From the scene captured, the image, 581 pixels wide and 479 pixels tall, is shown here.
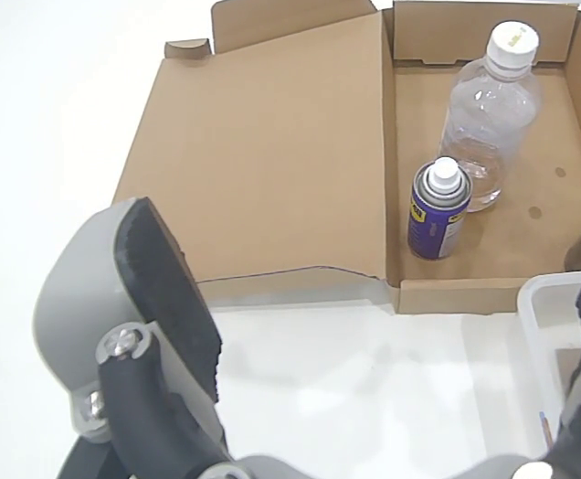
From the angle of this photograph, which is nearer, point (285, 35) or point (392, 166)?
point (392, 166)

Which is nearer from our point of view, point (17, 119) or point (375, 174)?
point (375, 174)

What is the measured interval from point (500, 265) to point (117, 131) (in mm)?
427

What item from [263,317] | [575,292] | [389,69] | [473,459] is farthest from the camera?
[389,69]

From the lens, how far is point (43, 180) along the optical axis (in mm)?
501

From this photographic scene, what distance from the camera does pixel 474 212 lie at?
390 mm

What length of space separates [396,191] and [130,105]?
326mm

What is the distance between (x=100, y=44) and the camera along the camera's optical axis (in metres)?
0.587

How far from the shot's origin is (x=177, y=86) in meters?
0.522

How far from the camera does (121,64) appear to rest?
0.563m

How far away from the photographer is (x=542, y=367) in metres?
0.248

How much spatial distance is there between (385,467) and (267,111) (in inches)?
13.17

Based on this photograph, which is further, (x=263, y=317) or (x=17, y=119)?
(x=17, y=119)

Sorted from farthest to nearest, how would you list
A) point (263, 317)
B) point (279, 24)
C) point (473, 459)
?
1. point (279, 24)
2. point (263, 317)
3. point (473, 459)

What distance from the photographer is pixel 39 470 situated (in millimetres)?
371

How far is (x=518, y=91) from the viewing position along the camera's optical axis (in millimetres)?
269

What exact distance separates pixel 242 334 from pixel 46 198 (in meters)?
0.260

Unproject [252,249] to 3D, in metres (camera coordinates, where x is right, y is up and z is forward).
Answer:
(-0.030, -0.008, 0.378)

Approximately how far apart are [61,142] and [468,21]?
46.5 centimetres

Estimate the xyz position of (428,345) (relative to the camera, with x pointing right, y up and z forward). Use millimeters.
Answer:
(112, -87, 351)

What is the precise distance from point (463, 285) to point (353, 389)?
12.1cm

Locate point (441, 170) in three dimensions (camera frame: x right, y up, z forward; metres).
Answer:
(0.104, 0.047, 0.291)

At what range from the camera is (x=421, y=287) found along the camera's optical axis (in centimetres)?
30.8
